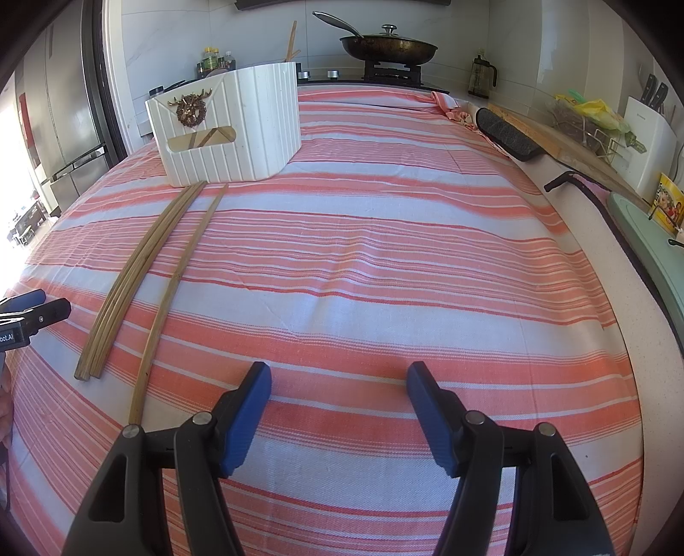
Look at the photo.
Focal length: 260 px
(1) Next: the gold deer emblem at pixel [190, 108] or the single chopstick at pixel [168, 293], which is closer to the camera?
a. the single chopstick b. the gold deer emblem
Solution: a
(2) Say which is nearer to the lens: the holder at pixel [231, 128] or the point at [388, 505].
a. the point at [388, 505] b. the holder at pixel [231, 128]
Solution: a
(3) Do you think the point at [191, 233] or the point at [151, 210] is closer to the camera?
a. the point at [191, 233] b. the point at [151, 210]
Solution: a
(4) How far does the point at [484, 255] lie from the point of view of this shot?
a. 36.2 cm b. 16.8 cm
Solution: b
(5) The point at [406, 128] or the point at [134, 233]: which one is nearer the camera?
a. the point at [406, 128] b. the point at [134, 233]
Solution: b
